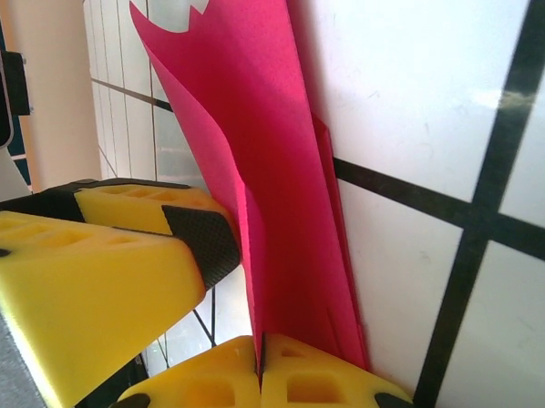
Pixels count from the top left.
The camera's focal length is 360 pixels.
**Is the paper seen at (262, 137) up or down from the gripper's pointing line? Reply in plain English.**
In the end effector's frame, the vertical direction toward the paper seen at (262, 137) is up.

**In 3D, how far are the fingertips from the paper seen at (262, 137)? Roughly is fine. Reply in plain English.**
Measured at the fingertips, my distance to the paper seen at (262, 137) is 6 cm.

